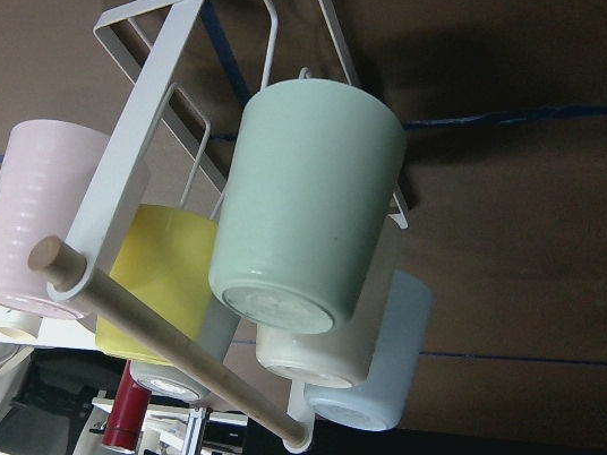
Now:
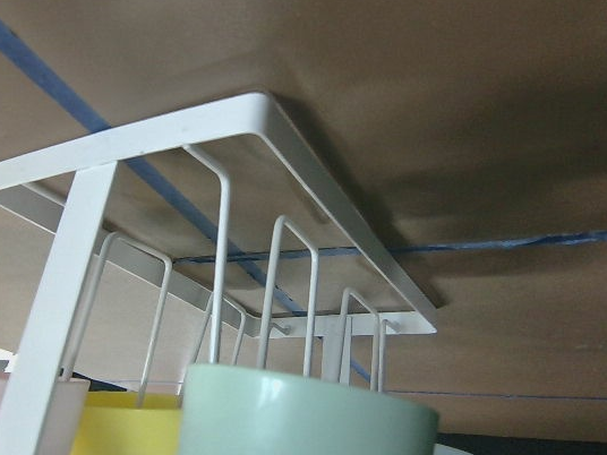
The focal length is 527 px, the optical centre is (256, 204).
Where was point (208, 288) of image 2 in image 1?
[227, 177]
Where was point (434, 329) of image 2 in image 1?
[405, 226]
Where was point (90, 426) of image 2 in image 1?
[143, 217]
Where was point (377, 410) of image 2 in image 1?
[370, 106]
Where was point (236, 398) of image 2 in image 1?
[284, 96]
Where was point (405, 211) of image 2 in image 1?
[393, 79]
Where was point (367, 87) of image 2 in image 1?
out of view
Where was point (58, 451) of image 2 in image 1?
[130, 204]
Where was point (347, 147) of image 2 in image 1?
[359, 8]
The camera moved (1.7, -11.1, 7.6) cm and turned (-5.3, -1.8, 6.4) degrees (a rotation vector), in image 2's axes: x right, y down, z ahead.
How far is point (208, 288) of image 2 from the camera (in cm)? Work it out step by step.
Match in image 1: (227, 177)
Lens distortion: small
Without the rotation = (227, 177) rotated by (5.3, 1.8, -6.4) degrees = (238, 130)
Disparity in y = 130 − 288 = -158 px
Pixels from centre = 130 − 204 = -74 px
Depth = (focal length × move down − pixels from centre × move ahead) ÷ disparity = (527 × (-11.1) − (-74) × 7.6) ÷ (-158) = (-5849.7 − (-562.4)) ÷ (-158) = -5287.3 ÷ (-158) = 33.5 cm
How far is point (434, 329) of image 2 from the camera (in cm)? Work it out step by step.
Match in image 1: (405, 226)
Lens distortion: small
Without the rotation = (405, 226) rotated by (5.3, 1.8, -6.4) degrees = (422, 159)
Disparity in y = 159 − 329 = -170 px
Pixels from centre = 159 − 204 = -45 px
Depth = (focal length × move down − pixels from centre × move ahead) ÷ disparity = (527 × (-11.1) − (-45) × 7.6) ÷ (-170) = (-5849.7 − (-342)) ÷ (-170) = -5507.7 ÷ (-170) = 32.4 cm
